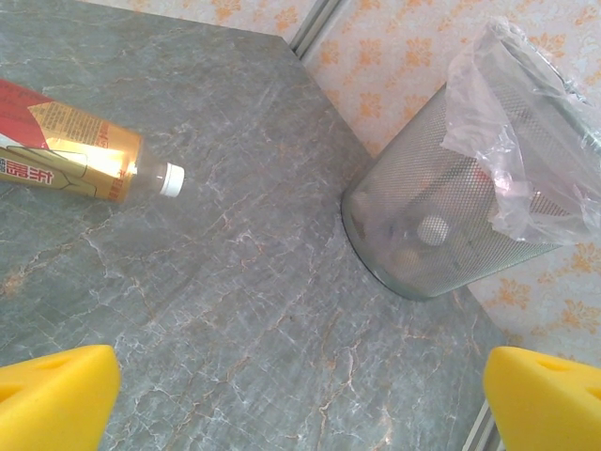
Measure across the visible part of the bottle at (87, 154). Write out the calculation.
True span ≈ 6.4 cm
Opposite edges: (80, 193), (94, 117)
Apparent span = √((94 - 80)² + (193 - 117)²) = 77 px
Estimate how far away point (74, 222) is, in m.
0.312
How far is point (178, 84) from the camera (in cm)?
48.3
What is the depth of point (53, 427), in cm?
7.1
